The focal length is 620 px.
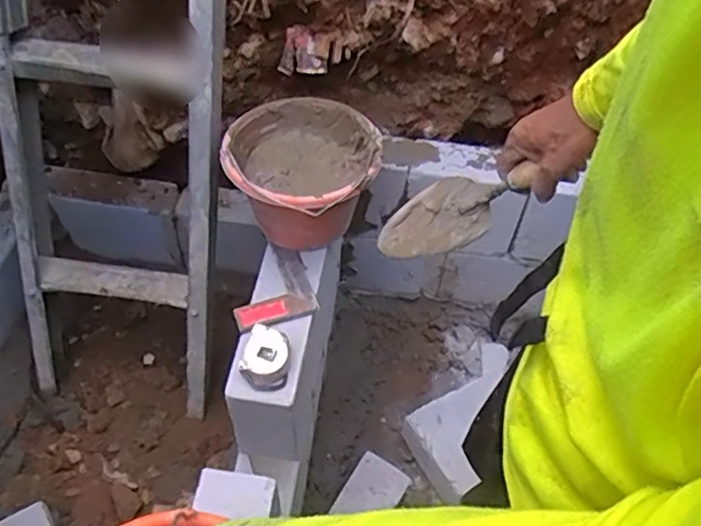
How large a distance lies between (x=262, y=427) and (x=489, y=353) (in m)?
0.599

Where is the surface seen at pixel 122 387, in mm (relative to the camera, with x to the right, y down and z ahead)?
(-518, 283, 1383)

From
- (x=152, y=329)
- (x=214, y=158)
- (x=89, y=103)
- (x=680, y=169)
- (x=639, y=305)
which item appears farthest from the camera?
(x=152, y=329)

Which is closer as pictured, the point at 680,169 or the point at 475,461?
the point at 680,169

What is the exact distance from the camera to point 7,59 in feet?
3.100

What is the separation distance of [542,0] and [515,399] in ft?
2.650

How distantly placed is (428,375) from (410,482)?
10.24 inches

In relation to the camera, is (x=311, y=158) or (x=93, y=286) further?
(x=93, y=286)

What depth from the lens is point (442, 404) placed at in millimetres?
1253

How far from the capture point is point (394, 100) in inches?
50.77

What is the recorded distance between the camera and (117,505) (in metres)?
1.180

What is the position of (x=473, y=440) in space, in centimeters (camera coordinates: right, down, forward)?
(15.5, 22.4, 79.5)

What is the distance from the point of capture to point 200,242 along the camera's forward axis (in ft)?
3.619

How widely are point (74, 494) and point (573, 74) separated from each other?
4.138 feet

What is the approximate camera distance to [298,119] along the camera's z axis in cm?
105.8

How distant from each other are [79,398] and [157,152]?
57.7 centimetres

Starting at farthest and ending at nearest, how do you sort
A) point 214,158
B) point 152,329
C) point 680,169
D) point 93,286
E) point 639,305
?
point 152,329
point 93,286
point 214,158
point 639,305
point 680,169

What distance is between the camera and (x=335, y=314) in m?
1.426

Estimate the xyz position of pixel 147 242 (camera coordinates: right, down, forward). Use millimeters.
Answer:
(-477, -49, 1433)

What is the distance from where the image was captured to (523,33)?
3.634 feet

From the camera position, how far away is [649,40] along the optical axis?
265mm

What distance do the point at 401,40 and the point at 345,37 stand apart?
0.349 ft

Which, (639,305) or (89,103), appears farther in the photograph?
(89,103)
